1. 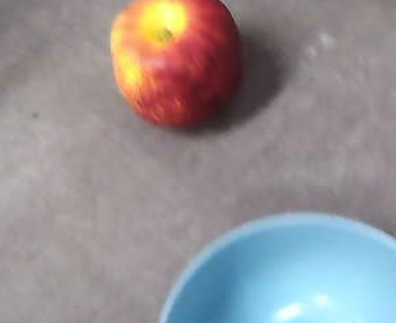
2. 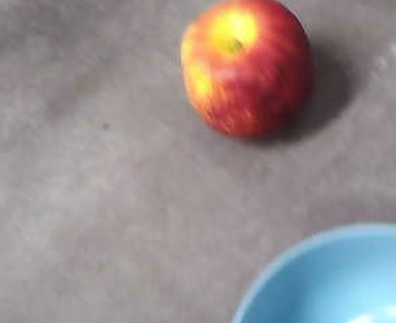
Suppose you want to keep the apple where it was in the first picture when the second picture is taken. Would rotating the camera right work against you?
no

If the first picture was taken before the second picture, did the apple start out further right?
no

